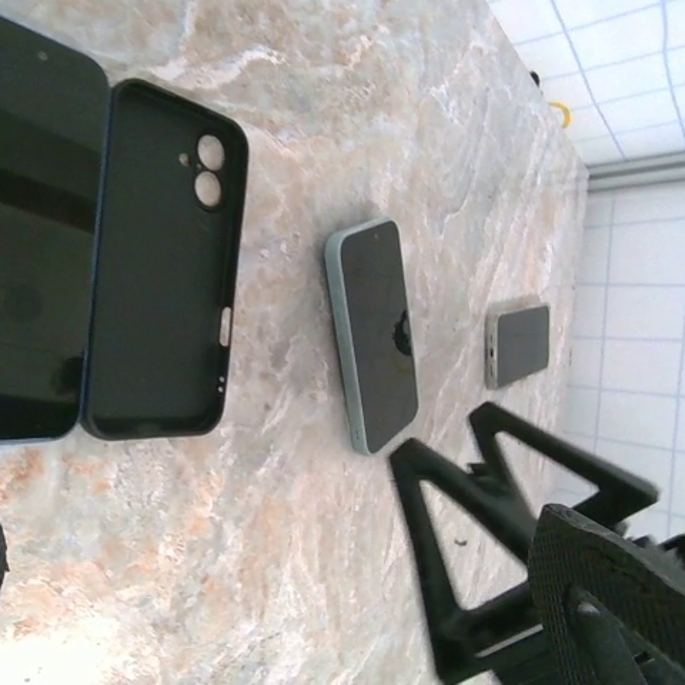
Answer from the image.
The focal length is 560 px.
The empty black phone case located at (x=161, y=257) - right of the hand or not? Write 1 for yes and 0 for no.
0

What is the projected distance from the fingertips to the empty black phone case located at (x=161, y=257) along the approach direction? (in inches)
Roughly 6.7 inches.

